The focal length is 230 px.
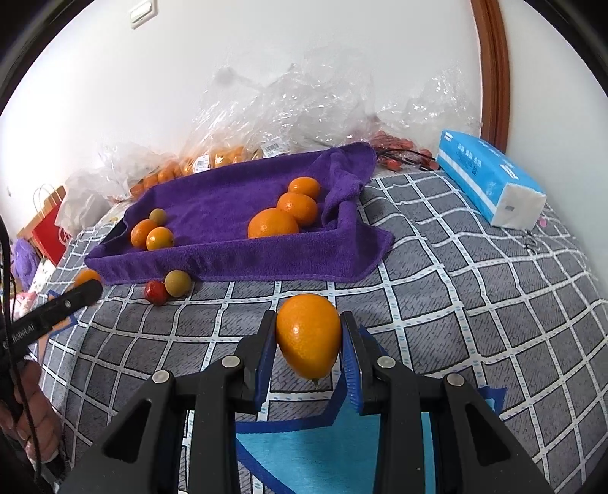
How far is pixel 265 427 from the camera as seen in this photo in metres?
0.102

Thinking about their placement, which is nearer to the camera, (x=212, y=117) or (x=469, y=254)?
(x=469, y=254)

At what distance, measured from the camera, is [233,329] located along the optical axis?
15.8cm

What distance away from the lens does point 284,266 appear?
18.2cm

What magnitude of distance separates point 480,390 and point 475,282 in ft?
0.285

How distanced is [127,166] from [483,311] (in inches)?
23.22

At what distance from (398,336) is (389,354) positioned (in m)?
0.014

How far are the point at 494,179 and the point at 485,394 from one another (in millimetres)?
202

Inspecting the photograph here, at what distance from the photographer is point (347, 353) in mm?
91

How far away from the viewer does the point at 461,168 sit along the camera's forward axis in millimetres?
233

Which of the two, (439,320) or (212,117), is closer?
(439,320)

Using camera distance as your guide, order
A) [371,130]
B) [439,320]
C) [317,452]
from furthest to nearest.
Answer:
[371,130] → [439,320] → [317,452]

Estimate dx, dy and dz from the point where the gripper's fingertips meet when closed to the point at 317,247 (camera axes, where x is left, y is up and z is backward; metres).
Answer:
(-0.005, 0.045, -0.042)

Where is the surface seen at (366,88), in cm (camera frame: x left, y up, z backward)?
(-8.2, 24.2, -26.1)

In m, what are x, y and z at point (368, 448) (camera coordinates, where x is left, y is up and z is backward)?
(-0.030, -0.096, -0.087)

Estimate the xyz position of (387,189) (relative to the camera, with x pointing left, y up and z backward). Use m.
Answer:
(-0.100, 0.090, -0.280)

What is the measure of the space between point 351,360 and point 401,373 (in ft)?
0.068

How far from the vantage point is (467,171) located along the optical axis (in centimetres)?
22.2

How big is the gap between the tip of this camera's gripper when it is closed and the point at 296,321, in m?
0.030

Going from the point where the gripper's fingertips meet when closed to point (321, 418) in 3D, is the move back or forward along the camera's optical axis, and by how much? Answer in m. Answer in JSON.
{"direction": "back", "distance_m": 0.025}

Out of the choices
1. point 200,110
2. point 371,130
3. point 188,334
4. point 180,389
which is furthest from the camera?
point 200,110

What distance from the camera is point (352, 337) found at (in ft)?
0.307

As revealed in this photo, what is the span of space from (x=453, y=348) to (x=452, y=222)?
13.6cm

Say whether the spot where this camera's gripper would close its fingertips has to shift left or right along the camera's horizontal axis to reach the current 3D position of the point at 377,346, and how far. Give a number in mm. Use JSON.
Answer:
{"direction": "right", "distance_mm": 27}

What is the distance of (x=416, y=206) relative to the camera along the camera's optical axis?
241mm

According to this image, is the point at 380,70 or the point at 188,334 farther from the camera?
the point at 380,70

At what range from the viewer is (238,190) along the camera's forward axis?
32.9cm
